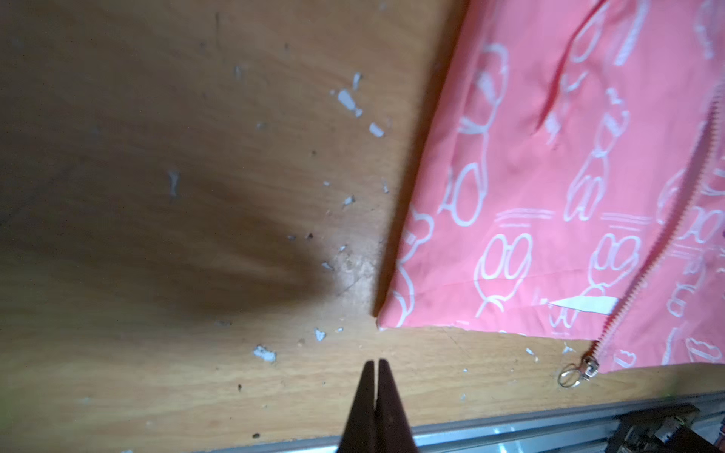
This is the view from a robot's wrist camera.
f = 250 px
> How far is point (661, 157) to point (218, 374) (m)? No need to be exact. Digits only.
0.28
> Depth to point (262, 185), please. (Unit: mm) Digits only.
96
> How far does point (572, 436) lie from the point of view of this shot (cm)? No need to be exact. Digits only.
26
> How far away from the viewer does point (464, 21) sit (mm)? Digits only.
97
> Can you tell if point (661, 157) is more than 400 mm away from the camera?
No
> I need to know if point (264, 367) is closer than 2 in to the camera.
No
